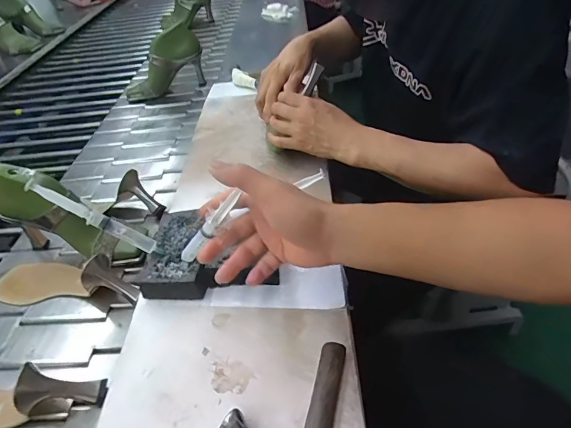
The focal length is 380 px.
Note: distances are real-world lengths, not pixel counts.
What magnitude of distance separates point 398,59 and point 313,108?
0.21 m

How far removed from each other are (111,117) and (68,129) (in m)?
0.12

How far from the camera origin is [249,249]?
41.8 centimetres

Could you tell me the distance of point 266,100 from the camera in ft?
2.23

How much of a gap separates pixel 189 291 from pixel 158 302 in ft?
0.15

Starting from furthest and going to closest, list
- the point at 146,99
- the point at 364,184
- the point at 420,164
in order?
1. the point at 146,99
2. the point at 364,184
3. the point at 420,164

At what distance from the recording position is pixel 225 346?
41.4cm

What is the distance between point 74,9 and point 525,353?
237.9 centimetres

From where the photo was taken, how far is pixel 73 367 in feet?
1.57

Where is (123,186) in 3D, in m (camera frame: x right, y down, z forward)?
(-0.283, -0.048, 0.672)

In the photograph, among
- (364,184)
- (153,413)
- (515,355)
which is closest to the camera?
(153,413)

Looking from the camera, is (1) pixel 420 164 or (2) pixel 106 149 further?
(2) pixel 106 149

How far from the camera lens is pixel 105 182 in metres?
0.78

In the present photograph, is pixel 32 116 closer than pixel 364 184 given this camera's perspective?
No

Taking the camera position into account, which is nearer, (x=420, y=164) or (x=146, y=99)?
(x=420, y=164)

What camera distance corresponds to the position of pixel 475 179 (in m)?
0.51

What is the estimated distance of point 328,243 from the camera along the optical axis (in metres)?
0.36

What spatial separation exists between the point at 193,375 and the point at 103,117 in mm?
849

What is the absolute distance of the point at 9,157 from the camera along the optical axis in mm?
912

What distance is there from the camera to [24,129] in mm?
1035

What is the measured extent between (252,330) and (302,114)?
32.8cm

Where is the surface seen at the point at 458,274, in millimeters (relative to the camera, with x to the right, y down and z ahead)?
(161, 57, 359)

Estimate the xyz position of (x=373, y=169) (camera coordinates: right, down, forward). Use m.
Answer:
(0.129, -0.065, 0.566)
